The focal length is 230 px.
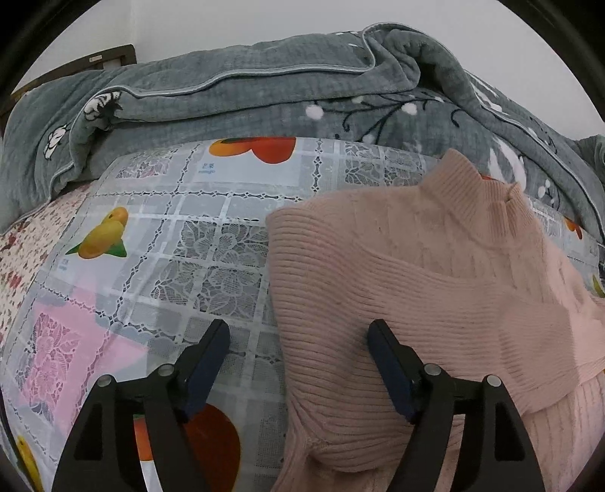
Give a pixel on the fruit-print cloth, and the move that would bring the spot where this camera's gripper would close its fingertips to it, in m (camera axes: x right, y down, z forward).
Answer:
[158, 235], offset (-0.111, -0.057, 0.029)

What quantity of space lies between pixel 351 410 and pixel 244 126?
0.881 ft

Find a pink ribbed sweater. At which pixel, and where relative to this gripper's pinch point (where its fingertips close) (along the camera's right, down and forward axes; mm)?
(416, 273), offset (71, -29, -2)

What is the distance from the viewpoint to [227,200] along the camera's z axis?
0.175m

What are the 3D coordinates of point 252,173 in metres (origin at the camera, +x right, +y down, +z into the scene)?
(-0.039, -0.075, 0.183)

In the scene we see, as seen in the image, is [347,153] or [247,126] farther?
[247,126]

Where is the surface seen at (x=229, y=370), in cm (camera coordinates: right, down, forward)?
(-3.5, 5.4, 10.4)

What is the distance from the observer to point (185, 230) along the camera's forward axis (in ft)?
0.533

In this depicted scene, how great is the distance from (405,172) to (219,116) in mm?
209

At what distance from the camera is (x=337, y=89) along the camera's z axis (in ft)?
0.679

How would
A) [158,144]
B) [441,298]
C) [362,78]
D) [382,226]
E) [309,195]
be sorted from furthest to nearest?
[158,144] > [362,78] > [309,195] > [382,226] > [441,298]

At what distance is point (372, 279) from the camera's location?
0.124 metres

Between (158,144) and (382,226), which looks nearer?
(382,226)

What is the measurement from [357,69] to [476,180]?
0.185 meters

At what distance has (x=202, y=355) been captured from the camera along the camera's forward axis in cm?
8.0

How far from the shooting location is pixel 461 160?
6.05 inches

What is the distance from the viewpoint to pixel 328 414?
0.273 feet

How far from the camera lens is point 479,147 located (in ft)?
0.629

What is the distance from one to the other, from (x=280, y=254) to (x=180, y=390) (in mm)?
82

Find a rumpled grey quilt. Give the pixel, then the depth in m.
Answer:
(245, 98), 0.208 m
